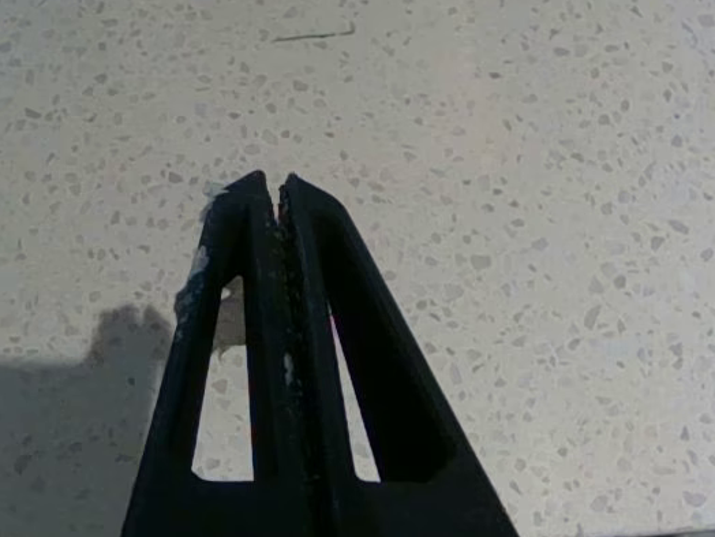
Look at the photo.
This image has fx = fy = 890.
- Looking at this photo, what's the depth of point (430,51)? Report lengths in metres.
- 0.278 m
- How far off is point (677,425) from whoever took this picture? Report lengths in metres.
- 0.255 m
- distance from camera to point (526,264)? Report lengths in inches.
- 10.3 in
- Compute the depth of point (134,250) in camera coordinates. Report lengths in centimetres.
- 24.0 cm
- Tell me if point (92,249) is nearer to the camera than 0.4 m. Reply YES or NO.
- YES
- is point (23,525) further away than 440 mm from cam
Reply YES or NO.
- NO
